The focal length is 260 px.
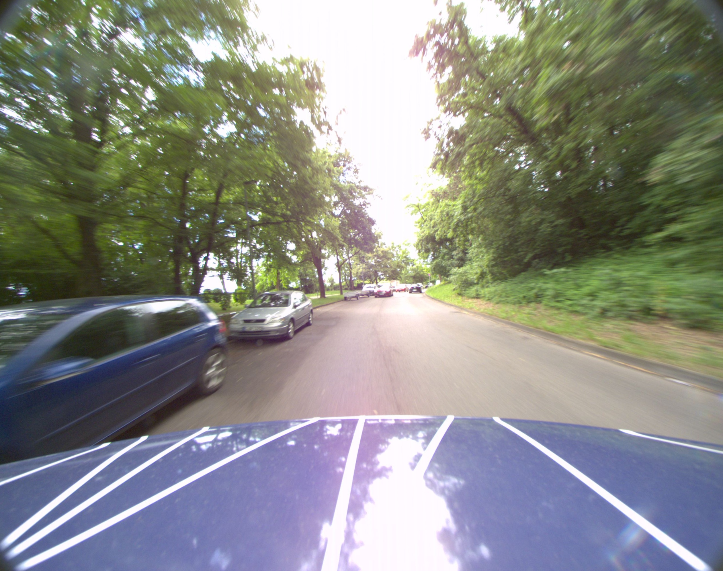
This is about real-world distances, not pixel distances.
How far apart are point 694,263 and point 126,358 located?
1158 cm

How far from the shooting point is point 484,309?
11.8m

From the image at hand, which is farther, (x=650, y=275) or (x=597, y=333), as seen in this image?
(x=650, y=275)

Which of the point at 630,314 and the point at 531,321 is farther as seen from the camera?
the point at 531,321

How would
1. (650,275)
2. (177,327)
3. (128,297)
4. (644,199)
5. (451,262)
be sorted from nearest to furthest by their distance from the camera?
(177,327), (650,275), (644,199), (128,297), (451,262)

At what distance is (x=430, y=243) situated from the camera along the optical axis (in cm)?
3287

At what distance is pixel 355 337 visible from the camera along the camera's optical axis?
8158 millimetres

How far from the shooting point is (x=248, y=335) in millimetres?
6918

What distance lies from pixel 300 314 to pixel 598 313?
8296 millimetres

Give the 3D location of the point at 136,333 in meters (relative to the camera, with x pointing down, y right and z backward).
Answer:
(0.52, -2.42, -2.82)

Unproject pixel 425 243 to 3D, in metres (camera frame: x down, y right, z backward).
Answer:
(-5.38, 8.34, -33.73)

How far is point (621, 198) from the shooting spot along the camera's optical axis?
9242 mm

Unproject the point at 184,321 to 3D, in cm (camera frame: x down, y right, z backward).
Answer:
(50, -245, -363)

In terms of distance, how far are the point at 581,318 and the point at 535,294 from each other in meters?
2.37

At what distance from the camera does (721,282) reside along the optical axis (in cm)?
515

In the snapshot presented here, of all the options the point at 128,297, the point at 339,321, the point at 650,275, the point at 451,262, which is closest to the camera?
the point at 650,275

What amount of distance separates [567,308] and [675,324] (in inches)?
97.1

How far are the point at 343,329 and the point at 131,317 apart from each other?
23.3 ft

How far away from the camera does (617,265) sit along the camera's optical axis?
327 inches

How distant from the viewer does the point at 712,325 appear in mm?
4496

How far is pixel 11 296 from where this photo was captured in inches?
483

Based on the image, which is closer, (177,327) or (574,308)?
(177,327)

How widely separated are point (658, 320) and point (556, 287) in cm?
482
